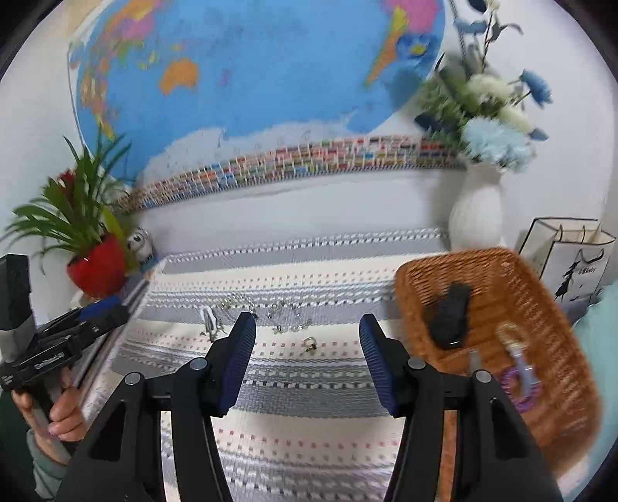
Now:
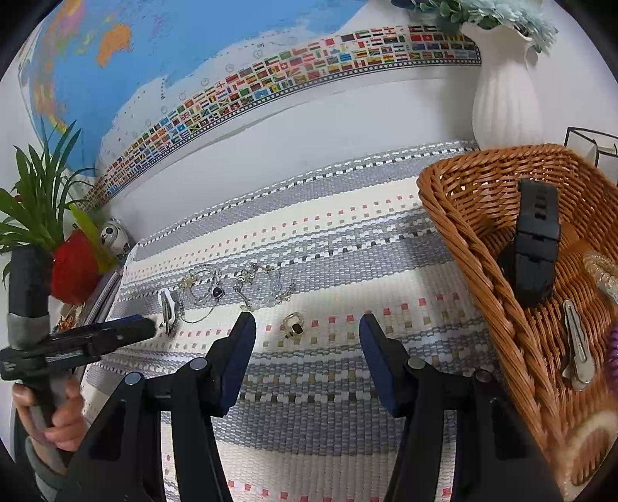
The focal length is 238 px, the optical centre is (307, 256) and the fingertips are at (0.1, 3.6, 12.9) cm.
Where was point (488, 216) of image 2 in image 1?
[439, 293]
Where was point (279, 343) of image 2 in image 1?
[300, 354]
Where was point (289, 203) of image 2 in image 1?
[308, 259]
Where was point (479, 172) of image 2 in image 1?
[437, 268]
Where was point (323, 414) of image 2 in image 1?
[327, 395]
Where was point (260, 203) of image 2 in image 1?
[285, 254]
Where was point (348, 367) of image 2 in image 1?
[342, 370]
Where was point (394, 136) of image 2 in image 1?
[391, 219]
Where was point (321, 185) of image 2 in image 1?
[333, 250]
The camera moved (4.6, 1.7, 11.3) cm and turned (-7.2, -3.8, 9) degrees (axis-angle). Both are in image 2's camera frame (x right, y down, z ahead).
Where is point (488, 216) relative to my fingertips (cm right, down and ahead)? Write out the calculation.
Match in image 1: (439, 293)
Lens distortion: too large to triangulate
Estimated depth ≈ 14.2 cm
Right of the camera ≈ 13.9 cm
Down from the camera ≈ -3.1 cm
From the fingertips = (right, down, depth) - fingertips = (13.9, -3.1, 14.2) - (0.1, 3.6, 12.9) = (13.8, -6.7, 1.3) cm
Is that point where the fingertips would close? no
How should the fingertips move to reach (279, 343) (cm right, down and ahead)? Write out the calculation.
Match in image 1: (300, 354)
Lens distortion: small
With the camera's turn undone = (300, 354) rotated by (7.2, 3.8, -9) degrees = (328, 320)
Disparity in x = 328 - 279 = 49 px
Pixels from centre = 328 - 307 = 21 px
Depth = (focal length · move right - pixels from centre · move ahead) / disparity = (238 · 4.6 - 21 · 11.3) / 49 = (1094.8 - 237.3) / 49 = 857.5 / 49 = 17.5 cm
Right of the camera ≈ -2.2 cm
Down from the camera ≈ 6.7 cm
From the fingertips = (right, down, depth) - fingertips = (-2.2, 6.7, 17.5) - (0.1, 3.6, 12.9) = (-2.3, 3.1, 4.6) cm
Is that point where the fingertips would close? no
